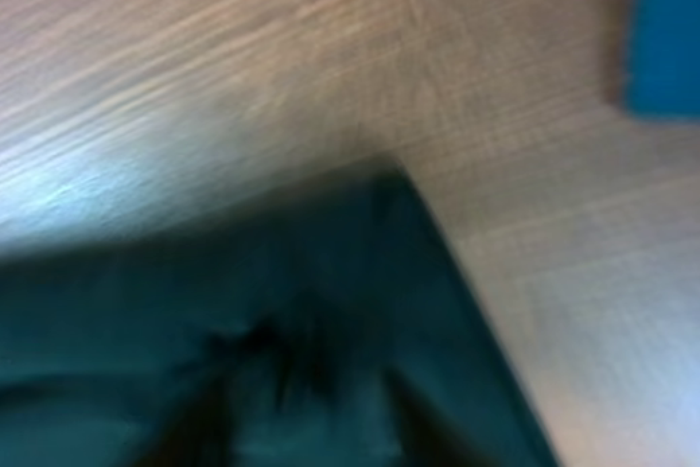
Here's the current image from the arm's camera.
[request] Q: lateral offset of the bright blue garment at (687,49) from the end effector's fingertips. Report lengths in m. Roughly is fine.
[reply] 0.09 m right
[request] What distance is the bright blue garment at (687,49) from the camera at (m)? Roughly is fine.
[reply] 0.10 m
[request] How much do I need to move up or down, in my own frame, to center the gripper on the bright blue garment at (687,49) (m)? Roughly is fine.
[reply] 0.07 m up
